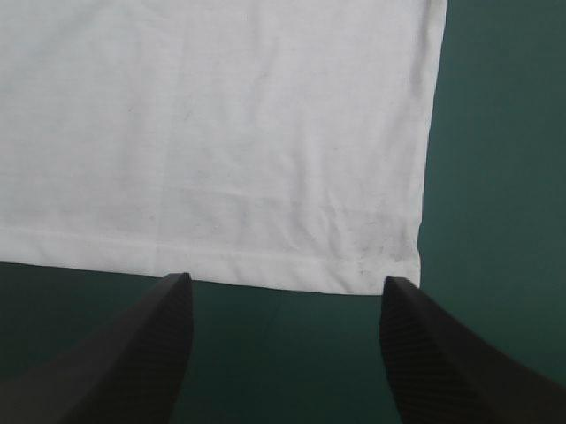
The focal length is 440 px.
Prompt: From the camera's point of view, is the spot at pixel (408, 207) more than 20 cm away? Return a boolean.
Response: True

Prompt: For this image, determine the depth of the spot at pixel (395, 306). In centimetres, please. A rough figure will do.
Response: 11 cm

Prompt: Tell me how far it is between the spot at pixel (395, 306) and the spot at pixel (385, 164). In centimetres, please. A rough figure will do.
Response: 18 cm

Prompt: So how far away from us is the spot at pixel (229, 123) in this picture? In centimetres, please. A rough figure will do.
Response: 27 cm

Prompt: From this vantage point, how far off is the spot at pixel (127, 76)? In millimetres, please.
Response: 259 mm

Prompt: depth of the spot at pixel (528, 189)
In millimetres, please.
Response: 285 mm

